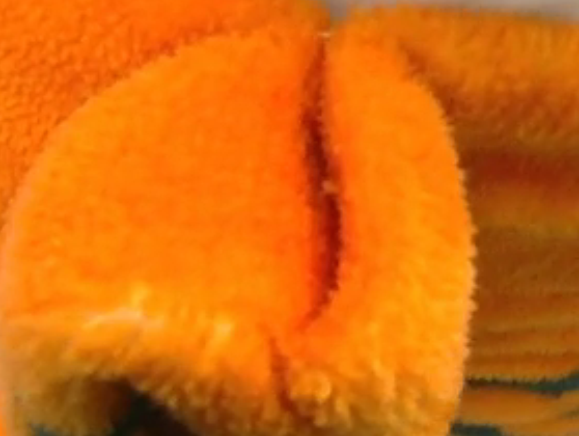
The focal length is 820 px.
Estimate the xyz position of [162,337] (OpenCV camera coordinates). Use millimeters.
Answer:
(-13, 12, 81)

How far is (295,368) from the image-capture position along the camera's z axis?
3.35 inches

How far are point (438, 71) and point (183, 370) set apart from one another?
0.050 m

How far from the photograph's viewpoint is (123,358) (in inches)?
3.15

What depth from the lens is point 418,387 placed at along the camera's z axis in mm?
85

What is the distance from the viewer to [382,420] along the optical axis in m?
0.085

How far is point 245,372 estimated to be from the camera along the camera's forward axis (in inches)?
3.30

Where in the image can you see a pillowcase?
(227, 291)

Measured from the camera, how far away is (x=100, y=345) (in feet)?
0.261

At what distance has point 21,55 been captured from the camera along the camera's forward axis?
9.4 centimetres

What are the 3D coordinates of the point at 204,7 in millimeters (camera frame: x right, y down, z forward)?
(-10, -25, 100)

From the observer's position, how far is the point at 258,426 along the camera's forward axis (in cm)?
8.5
